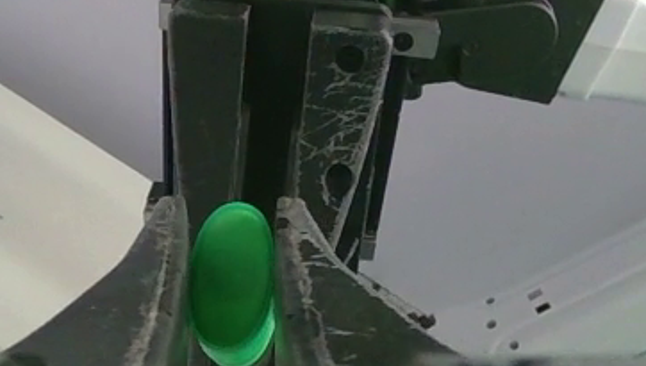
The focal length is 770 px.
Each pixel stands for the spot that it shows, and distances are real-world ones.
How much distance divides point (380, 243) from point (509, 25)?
519 mm

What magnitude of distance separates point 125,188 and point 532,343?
39.3 cm

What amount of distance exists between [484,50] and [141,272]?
0.21 metres

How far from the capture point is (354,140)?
0.672 ft

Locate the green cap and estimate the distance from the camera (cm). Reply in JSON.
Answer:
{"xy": [232, 284], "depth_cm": 12.9}

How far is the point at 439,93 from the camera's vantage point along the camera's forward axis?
0.72m

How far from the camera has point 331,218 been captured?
0.676 ft

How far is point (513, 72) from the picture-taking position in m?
0.30

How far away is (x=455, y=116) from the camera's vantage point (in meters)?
0.73

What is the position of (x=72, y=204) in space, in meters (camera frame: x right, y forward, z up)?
(-0.208, 0.621, -0.018)

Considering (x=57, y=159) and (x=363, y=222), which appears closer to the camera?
(x=363, y=222)

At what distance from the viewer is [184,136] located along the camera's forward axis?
0.20 metres

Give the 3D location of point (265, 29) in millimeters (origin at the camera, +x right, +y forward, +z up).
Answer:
(-16, 207, 42)

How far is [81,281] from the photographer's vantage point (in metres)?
0.56

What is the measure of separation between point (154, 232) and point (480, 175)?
65.4 cm

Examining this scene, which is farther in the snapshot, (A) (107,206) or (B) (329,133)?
(A) (107,206)

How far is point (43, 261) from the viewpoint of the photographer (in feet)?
1.80

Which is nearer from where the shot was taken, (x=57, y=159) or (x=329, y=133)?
(x=329, y=133)
